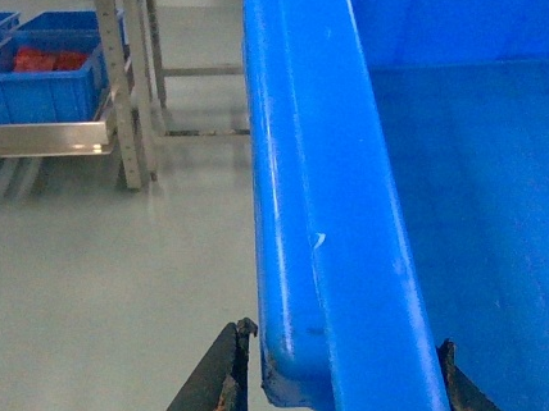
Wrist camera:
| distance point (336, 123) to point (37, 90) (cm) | 153 |
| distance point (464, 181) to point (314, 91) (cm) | 20 |
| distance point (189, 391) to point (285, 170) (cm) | 4 |
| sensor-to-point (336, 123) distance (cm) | 9 |
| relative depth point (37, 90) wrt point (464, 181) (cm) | 116 |
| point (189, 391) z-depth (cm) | 8 |
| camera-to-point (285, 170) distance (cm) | 9 |
